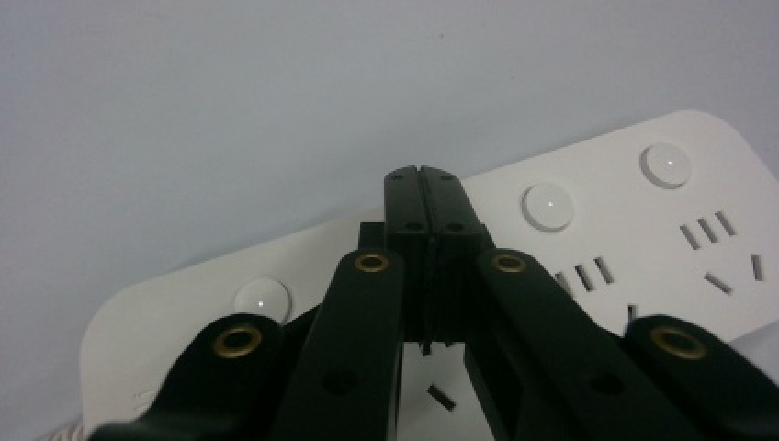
Q: Which lateral direction should the round button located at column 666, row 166 be displaced in so that it is horizontally centred in the frame, the camera remaining stationary?
A: left
Q: Determine whether the white power strip must move left or right to become horizontally centred in the image.
A: left
Q: Does the round button measure wider than 4 centimeters?
A: no
